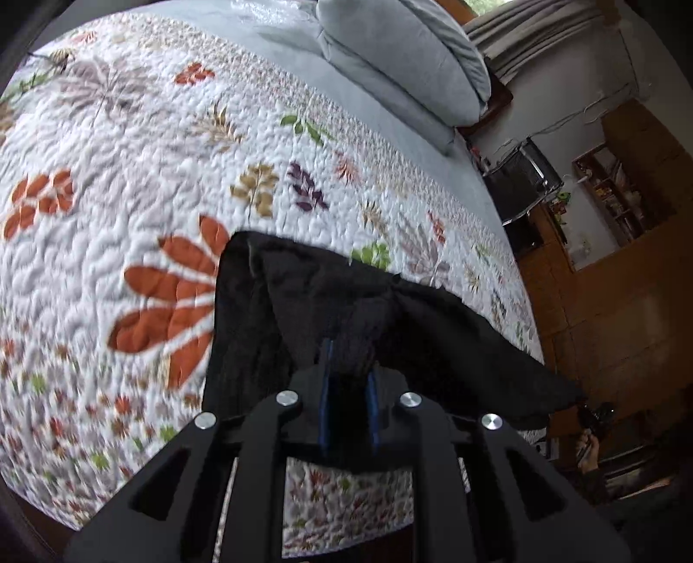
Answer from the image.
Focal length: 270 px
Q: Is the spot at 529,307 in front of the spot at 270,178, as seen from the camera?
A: no
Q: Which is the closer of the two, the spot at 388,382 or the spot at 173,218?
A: the spot at 388,382
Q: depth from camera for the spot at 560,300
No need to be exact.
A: ~156 centimeters
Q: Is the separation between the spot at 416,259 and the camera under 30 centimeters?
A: no
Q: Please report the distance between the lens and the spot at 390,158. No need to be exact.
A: ~61 centimeters
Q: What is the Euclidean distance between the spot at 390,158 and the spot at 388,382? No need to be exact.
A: ~64 centimeters
